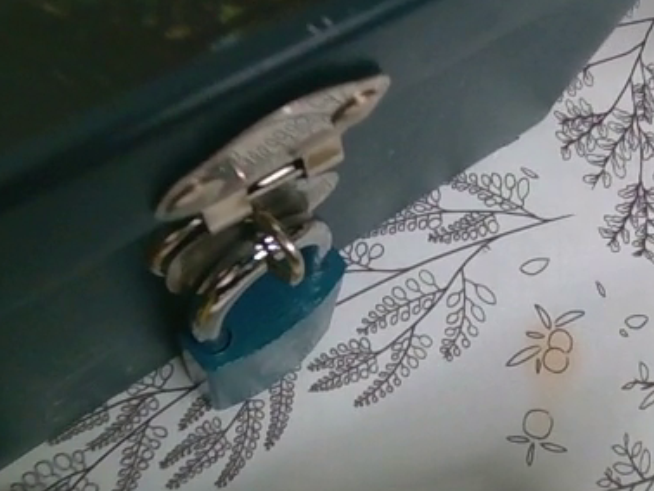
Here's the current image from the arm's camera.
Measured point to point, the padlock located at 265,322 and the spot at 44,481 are five centimetres apart.
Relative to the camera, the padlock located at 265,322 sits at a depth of nine centimetres.
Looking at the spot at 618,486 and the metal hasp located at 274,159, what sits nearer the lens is the metal hasp located at 274,159.
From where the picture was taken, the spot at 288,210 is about seven centimetres away.
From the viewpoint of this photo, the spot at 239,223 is seven centimetres away.
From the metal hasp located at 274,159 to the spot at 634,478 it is ten centimetres.
